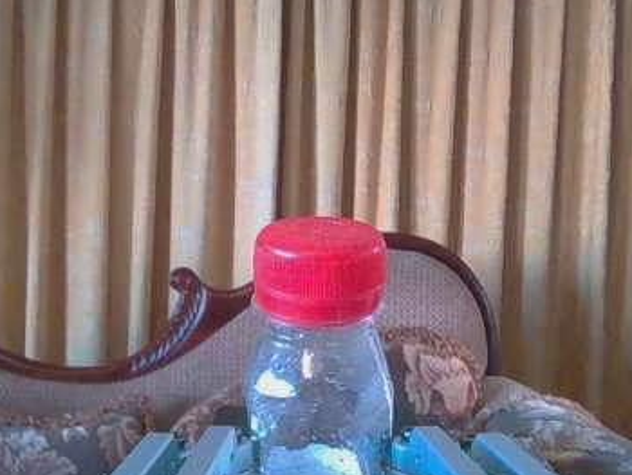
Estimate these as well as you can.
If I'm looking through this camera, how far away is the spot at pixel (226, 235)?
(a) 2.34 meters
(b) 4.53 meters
a

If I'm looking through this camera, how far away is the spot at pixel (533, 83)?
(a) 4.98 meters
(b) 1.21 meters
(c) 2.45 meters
c

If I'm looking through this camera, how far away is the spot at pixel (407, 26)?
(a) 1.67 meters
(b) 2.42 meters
b

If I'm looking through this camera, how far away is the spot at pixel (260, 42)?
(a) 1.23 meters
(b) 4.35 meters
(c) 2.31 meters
c

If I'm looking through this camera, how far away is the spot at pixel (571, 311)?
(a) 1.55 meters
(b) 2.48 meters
b

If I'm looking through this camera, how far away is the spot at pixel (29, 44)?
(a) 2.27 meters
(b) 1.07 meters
a

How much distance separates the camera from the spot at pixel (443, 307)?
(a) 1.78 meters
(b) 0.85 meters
a

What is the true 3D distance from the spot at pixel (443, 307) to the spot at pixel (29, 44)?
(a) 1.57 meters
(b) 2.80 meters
a

